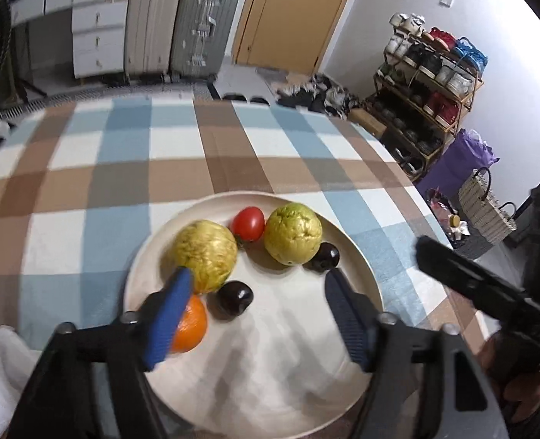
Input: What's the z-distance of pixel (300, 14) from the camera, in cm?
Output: 179.0 cm from the camera.
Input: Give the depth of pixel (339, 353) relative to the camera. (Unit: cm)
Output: Looks like 18.6 cm.
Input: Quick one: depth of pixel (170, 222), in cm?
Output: Approximately 18.7 cm.
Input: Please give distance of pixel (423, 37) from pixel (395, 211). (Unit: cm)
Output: approx 166.6 cm
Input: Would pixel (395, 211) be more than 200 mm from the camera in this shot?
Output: yes
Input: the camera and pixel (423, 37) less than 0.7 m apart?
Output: no
